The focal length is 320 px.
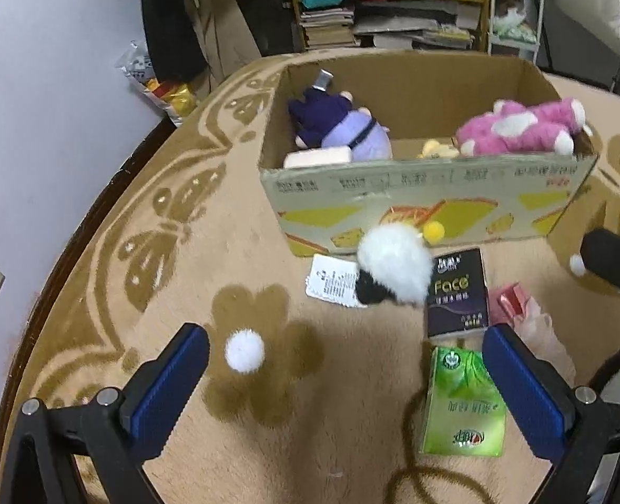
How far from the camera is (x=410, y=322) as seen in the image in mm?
234

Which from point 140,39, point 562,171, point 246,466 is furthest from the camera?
point 140,39

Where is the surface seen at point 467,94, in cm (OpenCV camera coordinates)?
(15.5, -15.7, 26.9)

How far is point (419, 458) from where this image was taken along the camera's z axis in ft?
0.58

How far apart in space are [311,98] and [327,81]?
0.02 metres

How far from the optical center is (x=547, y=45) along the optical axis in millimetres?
896

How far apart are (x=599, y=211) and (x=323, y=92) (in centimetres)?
31.8

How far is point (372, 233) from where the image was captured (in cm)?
22.7

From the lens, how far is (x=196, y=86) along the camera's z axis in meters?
1.03

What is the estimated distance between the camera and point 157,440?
0.07 metres

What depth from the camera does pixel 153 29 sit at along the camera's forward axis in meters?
0.80

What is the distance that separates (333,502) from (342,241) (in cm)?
19.9

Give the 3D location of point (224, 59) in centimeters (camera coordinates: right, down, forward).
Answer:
(-33.5, -69.8, 102.0)

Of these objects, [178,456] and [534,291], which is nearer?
[178,456]

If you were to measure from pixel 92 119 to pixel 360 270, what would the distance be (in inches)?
44.94

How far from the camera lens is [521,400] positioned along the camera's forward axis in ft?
0.23

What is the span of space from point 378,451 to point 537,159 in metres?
0.22

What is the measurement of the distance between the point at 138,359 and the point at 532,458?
0.33m

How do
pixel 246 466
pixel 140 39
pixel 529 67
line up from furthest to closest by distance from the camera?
pixel 140 39 → pixel 529 67 → pixel 246 466

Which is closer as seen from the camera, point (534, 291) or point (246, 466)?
point (246, 466)

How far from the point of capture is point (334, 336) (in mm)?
240

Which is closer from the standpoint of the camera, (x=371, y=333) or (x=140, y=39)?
(x=371, y=333)

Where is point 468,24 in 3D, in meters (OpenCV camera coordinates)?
(0.557, -0.825, 0.860)
